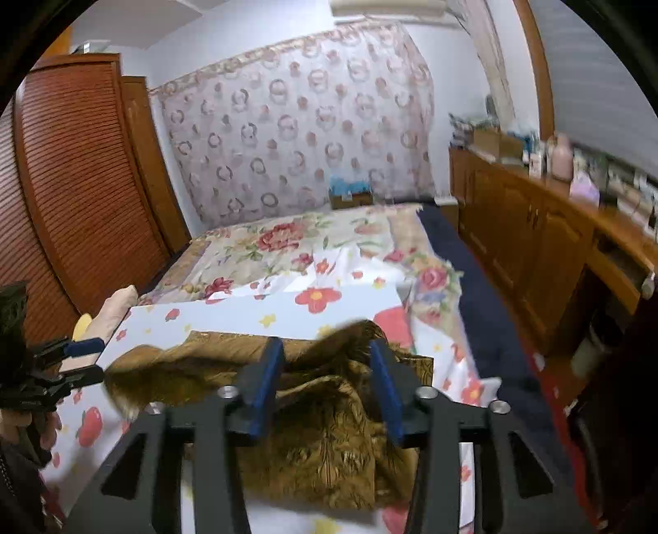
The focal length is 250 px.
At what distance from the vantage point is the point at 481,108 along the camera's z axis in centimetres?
141.6

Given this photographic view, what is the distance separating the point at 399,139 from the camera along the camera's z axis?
167.2 cm

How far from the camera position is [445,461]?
4.7 centimetres

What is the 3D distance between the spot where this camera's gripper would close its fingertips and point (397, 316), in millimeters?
240

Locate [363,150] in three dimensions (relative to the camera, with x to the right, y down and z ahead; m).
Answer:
(0.264, -0.988, 1.769)

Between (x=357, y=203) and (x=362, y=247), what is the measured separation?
834mm

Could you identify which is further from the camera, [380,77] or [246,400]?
[380,77]

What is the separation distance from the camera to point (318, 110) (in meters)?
1.608

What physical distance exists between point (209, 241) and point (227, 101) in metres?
1.200

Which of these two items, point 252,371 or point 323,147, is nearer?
point 252,371

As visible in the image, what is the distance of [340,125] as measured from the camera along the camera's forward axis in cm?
166.8

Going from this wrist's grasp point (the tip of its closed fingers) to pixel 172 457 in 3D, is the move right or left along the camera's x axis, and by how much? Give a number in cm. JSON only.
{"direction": "left", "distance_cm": 4.8}

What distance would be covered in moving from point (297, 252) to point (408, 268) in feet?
1.608

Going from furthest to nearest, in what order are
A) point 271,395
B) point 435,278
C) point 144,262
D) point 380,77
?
point 380,77, point 144,262, point 435,278, point 271,395

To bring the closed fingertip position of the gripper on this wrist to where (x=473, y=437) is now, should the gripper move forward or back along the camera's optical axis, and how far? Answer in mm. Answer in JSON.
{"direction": "back", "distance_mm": 69}

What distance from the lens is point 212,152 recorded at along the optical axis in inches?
69.94

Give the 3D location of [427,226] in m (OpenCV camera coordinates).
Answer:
(0.461, -0.252, 1.131)

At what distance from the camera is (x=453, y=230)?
3.517 feet

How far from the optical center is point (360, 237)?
1.145 metres

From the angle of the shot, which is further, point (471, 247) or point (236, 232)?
point (471, 247)

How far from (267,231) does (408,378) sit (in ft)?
4.471

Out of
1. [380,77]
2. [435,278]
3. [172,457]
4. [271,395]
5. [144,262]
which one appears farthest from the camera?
[380,77]

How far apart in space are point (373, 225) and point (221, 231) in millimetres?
899

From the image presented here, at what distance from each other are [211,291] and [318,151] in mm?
1389

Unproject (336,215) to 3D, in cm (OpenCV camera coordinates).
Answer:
(4.1, -35.9, 138.9)

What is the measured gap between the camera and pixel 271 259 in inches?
43.79

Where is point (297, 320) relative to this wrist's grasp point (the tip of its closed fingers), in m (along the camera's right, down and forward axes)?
(-0.047, 0.023, 0.248)
